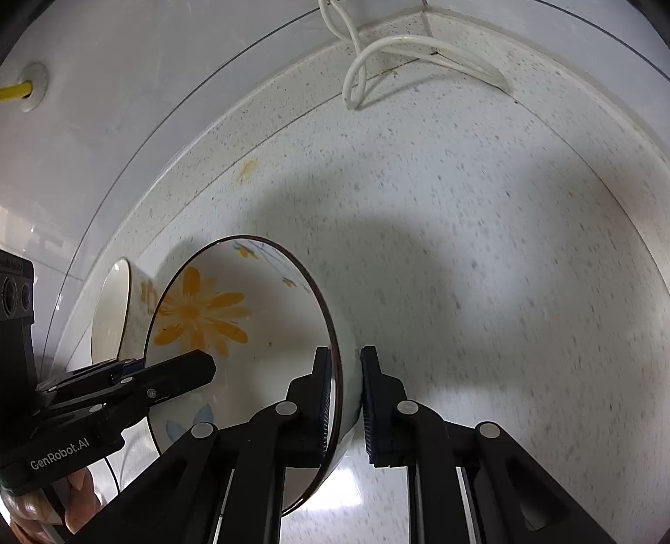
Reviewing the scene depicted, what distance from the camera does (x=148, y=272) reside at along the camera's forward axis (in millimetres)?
324

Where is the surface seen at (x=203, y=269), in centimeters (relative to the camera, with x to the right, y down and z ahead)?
(-8.1, -0.2, 15.2)

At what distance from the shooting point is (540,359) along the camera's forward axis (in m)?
0.11

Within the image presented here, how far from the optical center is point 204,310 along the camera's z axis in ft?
0.51

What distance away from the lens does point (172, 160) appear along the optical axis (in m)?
0.28

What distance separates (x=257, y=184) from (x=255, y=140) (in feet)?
0.25

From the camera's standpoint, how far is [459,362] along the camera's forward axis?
0.13m

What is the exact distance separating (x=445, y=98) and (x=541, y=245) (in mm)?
168

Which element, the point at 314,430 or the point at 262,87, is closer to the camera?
the point at 314,430

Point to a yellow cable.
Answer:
[6,94]

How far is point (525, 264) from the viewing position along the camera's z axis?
134 mm

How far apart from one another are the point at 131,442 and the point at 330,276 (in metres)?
0.36

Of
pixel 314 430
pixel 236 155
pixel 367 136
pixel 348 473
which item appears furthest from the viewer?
pixel 236 155

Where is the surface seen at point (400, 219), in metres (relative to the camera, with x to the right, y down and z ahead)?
(0.045, -0.036, 0.180)

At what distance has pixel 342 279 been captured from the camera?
0.18 meters

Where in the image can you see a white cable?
(388, 41)

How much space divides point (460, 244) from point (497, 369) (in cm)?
7.9

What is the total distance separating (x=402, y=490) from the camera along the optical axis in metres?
0.12

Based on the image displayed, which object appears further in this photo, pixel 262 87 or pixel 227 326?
pixel 262 87
